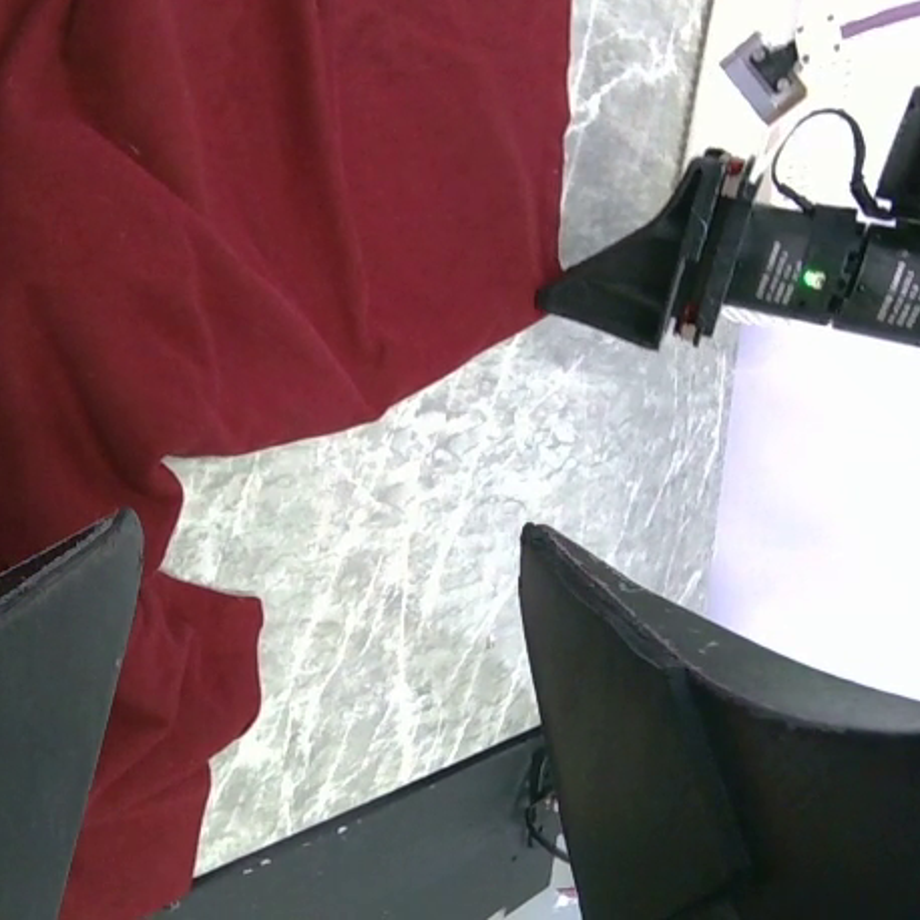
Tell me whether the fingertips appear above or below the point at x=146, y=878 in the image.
above
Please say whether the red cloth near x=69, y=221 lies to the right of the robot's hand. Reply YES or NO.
NO
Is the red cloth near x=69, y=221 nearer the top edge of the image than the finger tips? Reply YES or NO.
YES
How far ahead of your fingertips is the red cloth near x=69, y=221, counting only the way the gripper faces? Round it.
0.11 m
